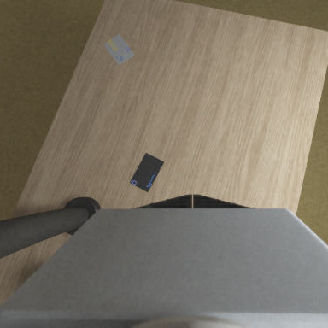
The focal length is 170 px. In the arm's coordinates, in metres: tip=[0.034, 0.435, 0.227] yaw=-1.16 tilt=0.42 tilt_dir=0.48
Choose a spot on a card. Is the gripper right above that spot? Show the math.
Card: pixel (147, 172)
Where the gripper would land: (195, 195)
Error right in the image: about -0.122 m
Error up in the image: about 0.058 m
Image right, in the arm's axes = (cos(yaw), sin(yaw)) = (cos(-1.16), sin(-1.16)) = (0.399, -0.917)
Image up, in the arm's axes = (-sin(yaw), cos(yaw)) = (0.917, 0.399)
Move = error right * image right + error up * image up = -0.122 * (0.399, -0.917) + 0.058 * (0.917, 0.399) = (0.005, 0.135) m
New position = tip + move = (0.034, 0.435) + (0.005, 0.135) = (0.039, 0.570) m
Distance to move = sqrt(0.005^2 + 0.135^2) = 0.135 m
Lined up (within 0.02 m)? 0.135 >= 0.02, so no
